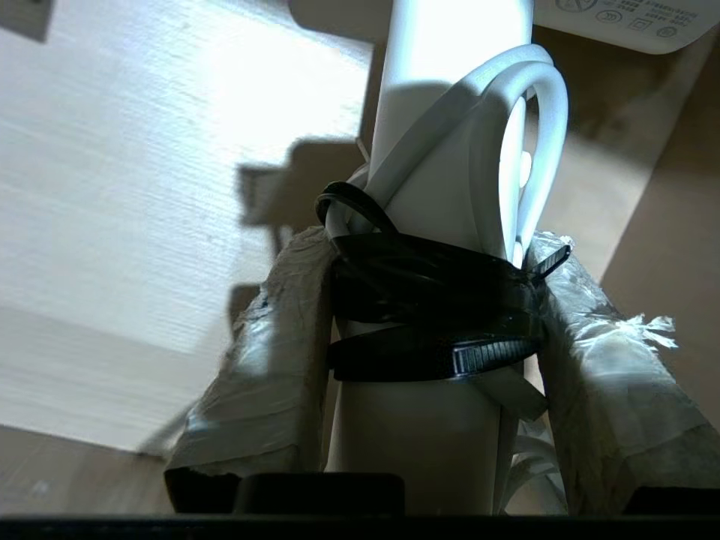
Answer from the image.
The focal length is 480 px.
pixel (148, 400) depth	21cm
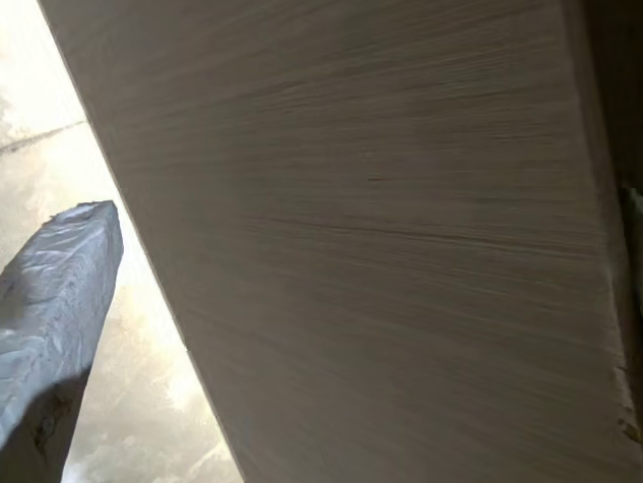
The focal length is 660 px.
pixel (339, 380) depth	21cm
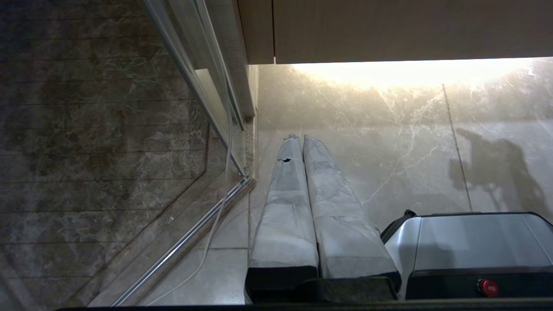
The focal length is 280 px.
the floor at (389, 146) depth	80cm
